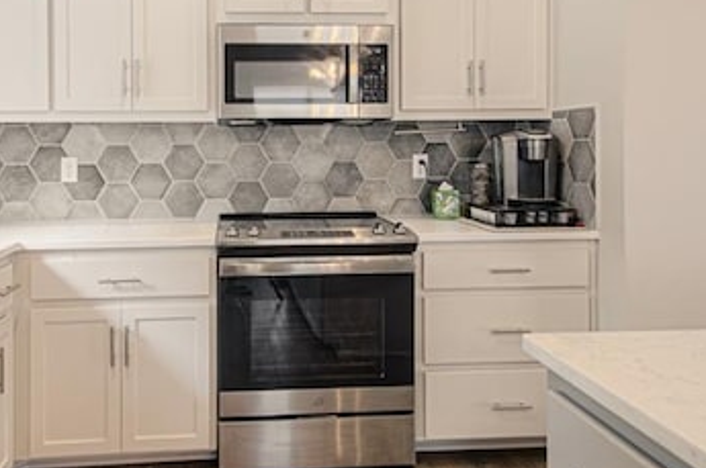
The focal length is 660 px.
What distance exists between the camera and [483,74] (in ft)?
9.79

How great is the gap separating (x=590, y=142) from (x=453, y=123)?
731 millimetres

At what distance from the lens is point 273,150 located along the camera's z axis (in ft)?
10.3

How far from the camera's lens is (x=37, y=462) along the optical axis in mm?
2510

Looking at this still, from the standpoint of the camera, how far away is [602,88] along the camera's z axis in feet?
8.68

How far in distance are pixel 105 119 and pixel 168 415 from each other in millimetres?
1252

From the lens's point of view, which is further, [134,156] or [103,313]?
[134,156]

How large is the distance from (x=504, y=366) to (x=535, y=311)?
0.84ft

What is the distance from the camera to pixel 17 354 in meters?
2.41

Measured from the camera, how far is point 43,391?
2.45m

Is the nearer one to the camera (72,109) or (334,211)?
(72,109)

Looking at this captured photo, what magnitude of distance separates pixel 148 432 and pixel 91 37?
1.62 meters

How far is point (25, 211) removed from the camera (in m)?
2.97

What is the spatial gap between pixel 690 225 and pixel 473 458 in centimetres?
124

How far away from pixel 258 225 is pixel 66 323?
0.86 metres

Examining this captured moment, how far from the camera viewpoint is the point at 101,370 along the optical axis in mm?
2482

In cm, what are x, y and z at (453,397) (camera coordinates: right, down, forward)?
(39, 65, 278)

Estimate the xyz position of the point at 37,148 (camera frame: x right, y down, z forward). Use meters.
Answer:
(-1.48, -0.40, 2.95)

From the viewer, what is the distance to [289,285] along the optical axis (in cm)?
255

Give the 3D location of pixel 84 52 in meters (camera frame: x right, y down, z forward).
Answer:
(-1.14, -0.77, 2.66)

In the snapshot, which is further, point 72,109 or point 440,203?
point 440,203
